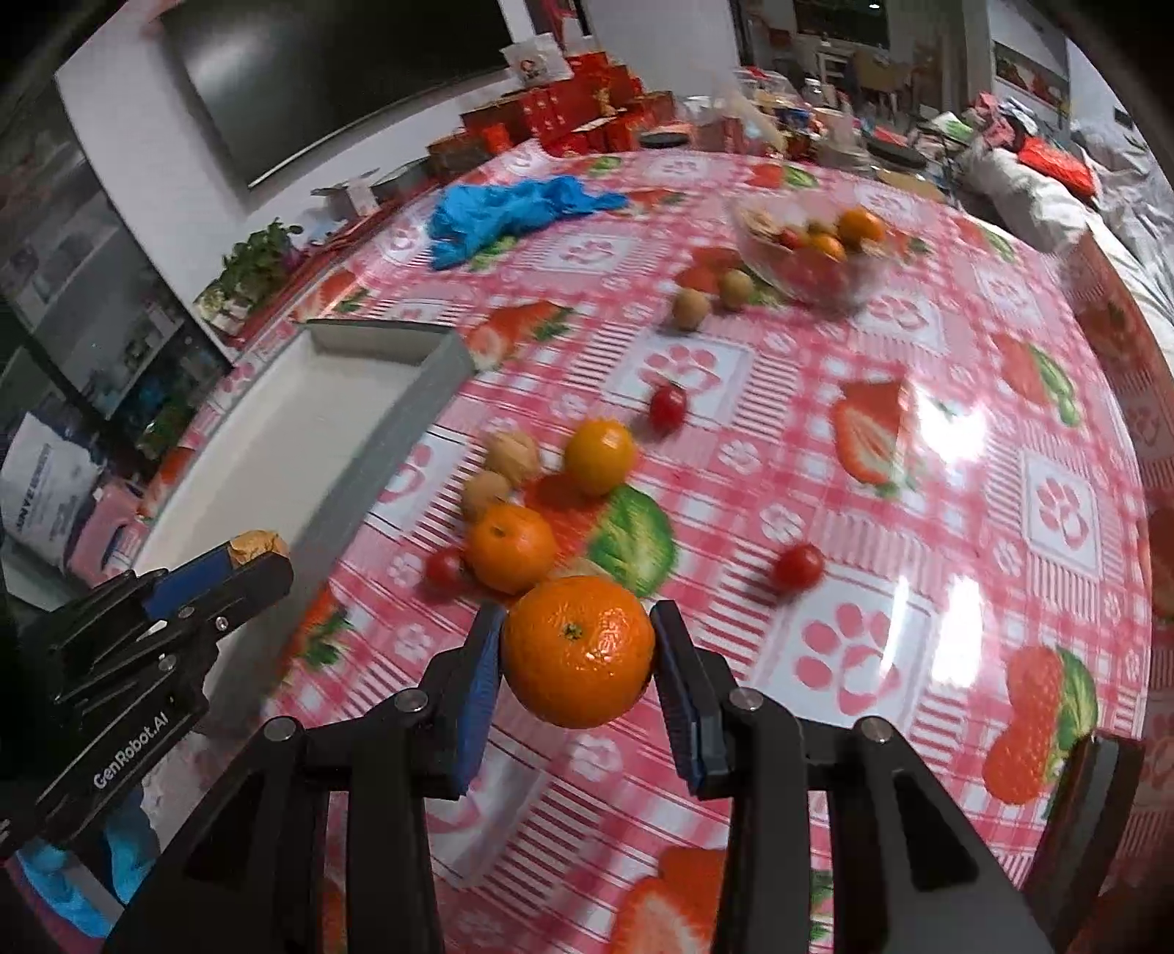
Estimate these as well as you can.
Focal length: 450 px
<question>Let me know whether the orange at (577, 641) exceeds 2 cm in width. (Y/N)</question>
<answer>Y</answer>
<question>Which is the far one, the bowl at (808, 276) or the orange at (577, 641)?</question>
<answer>the bowl</answer>
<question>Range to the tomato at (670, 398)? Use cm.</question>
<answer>around 21.3 cm</answer>
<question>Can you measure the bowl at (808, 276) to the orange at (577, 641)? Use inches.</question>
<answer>around 10.6 in</answer>
